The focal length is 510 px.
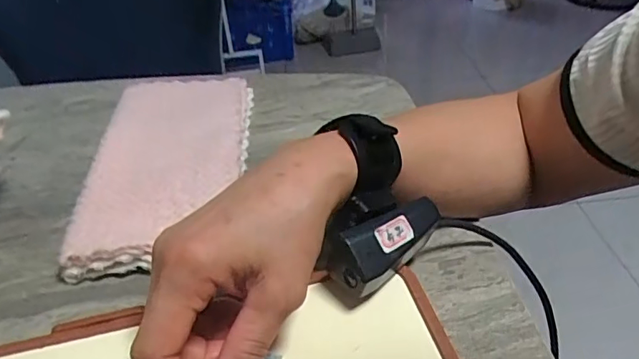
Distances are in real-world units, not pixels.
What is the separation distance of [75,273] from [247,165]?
15.0 cm

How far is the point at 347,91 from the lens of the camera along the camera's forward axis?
511mm

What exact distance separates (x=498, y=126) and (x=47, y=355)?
307 millimetres

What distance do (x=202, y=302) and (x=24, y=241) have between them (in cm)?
21.9

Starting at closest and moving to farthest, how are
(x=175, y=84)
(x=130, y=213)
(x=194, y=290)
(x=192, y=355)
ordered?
(x=194, y=290), (x=192, y=355), (x=130, y=213), (x=175, y=84)

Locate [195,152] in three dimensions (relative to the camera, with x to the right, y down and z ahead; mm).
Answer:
(-98, -22, 405)

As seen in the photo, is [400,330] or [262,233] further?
[400,330]

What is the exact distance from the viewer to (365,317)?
0.273 meters

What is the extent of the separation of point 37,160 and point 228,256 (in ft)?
1.008

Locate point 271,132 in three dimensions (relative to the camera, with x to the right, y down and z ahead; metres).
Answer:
(-0.043, -0.042, 0.459)

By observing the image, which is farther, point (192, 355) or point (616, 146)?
point (616, 146)

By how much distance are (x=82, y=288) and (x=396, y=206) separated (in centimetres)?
20.7

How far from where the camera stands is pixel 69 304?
31.8 cm

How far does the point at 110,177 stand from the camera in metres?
0.382

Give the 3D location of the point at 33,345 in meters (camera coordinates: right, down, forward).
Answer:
(-0.154, 0.089, 0.275)

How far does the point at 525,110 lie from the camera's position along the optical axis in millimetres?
356

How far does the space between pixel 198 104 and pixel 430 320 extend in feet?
0.939

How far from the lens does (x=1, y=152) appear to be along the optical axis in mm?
452

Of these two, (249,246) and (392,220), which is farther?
(392,220)

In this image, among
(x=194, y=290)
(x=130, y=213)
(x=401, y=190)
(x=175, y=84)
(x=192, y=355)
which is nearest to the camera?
(x=194, y=290)

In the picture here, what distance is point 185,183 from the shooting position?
38.1 cm

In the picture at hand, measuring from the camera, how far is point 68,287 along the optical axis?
328 millimetres

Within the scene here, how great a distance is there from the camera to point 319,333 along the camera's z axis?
0.270m
